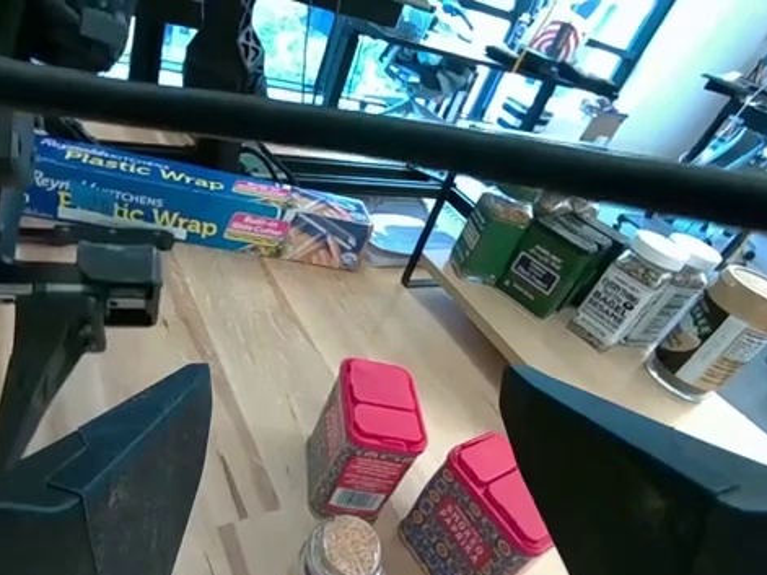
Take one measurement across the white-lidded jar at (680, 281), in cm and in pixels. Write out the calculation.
Physical size: about 10.2 cm
Edges: (654, 342), (699, 240)
Apparent size = sqrt((699 - 654)^2 + (342 - 240)^2) = 111 px
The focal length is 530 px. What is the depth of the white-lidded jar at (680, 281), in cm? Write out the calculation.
Distance = focal length * physical size / apparent size = 530 * 10.2 / 111 = 48.7 cm
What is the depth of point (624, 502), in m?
0.070
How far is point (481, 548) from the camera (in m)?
0.280
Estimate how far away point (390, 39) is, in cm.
216.1
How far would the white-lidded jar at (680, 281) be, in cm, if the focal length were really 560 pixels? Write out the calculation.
Distance = focal length * physical size / apparent size = 560 * 10.2 / 111 = 51.5 cm
